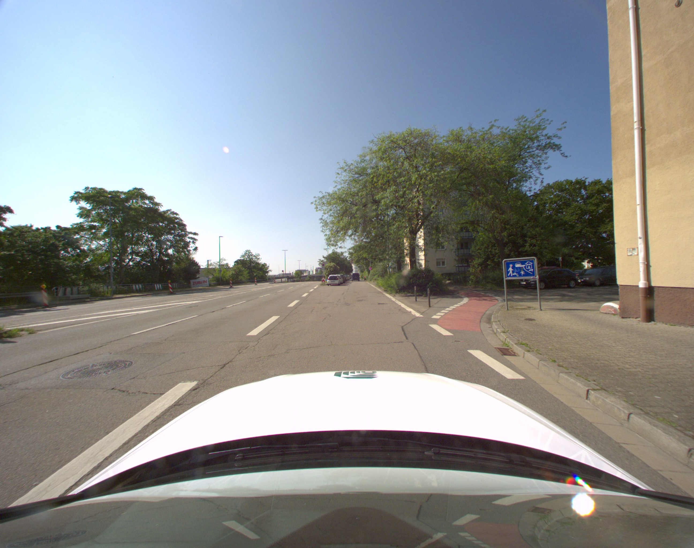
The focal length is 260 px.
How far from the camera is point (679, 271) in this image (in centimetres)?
558

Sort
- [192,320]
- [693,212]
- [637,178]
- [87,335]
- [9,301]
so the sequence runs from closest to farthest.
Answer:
1. [693,212]
2. [637,178]
3. [87,335]
4. [192,320]
5. [9,301]

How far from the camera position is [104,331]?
7.13m

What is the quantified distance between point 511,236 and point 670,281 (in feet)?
100

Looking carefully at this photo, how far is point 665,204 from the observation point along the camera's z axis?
5774 millimetres

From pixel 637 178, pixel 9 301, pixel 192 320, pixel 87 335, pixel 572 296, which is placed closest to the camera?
pixel 637 178

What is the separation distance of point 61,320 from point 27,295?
1818 cm

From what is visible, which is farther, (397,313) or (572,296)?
(572,296)

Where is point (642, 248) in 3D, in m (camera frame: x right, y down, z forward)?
(7.00, -0.56, 6.25)

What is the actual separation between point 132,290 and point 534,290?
4175 centimetres

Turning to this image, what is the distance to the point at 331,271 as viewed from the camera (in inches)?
2138

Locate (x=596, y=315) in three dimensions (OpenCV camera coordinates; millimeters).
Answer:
(6989, 1197, 7409)

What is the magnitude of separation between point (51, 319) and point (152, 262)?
108 ft

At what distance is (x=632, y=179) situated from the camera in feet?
21.1

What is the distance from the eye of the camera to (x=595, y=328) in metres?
5.85

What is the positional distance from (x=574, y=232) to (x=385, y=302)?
1817cm

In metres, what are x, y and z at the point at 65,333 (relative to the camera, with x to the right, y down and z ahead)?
(-7.54, 1.59, 6.85)

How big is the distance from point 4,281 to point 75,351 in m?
26.7

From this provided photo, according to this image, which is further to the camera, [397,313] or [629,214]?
[397,313]

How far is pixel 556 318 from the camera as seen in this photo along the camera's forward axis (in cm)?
724

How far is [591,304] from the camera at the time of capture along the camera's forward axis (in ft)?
33.3

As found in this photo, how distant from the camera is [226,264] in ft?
250
